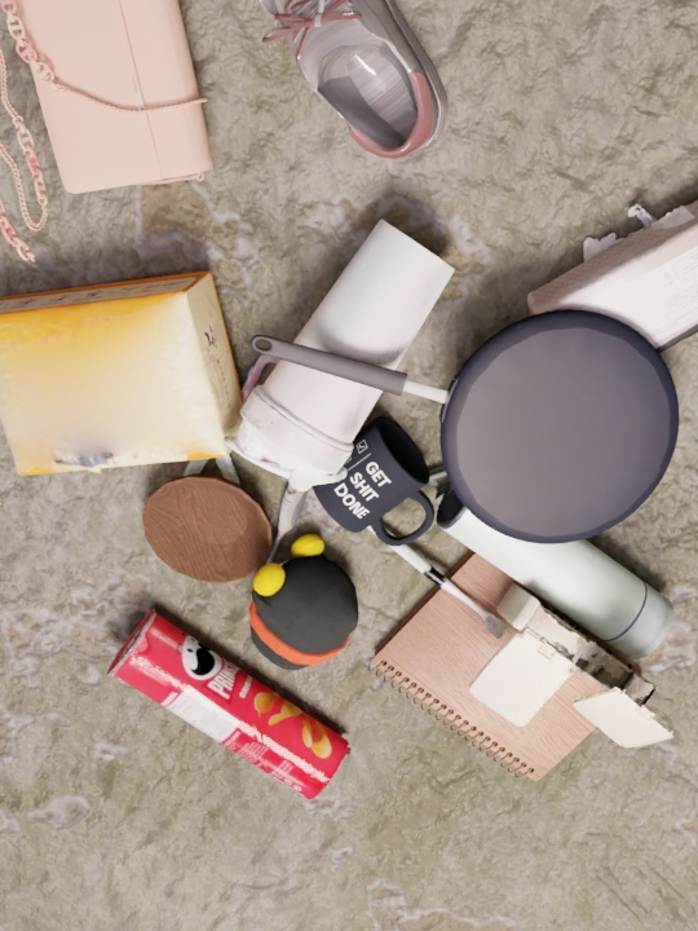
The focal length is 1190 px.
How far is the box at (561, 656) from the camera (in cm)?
99.8
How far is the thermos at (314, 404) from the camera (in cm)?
95.7
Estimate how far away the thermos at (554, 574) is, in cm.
104.5
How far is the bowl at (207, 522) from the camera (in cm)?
106.8
